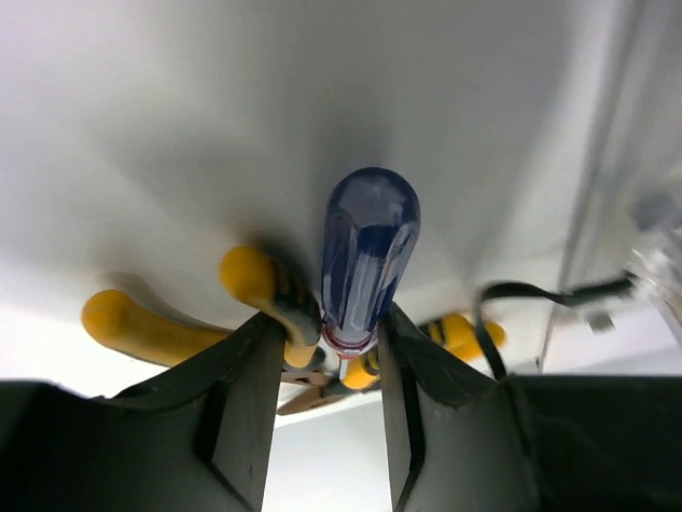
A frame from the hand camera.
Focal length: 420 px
What distance is the surface at x=381, y=225 from the camera at? Round it. -> Roughly 9 centimetres.
What distance is the surface at x=597, y=181 from the camera at? Round it. -> Roughly 11 centimetres.
What distance is the blue-handled screwdriver at x=369, y=246 from the camera at? Round it. -> Roughly 10 centimetres.
What distance is the surface at x=214, y=383 from the camera at? Round it. -> Roughly 8 centimetres.
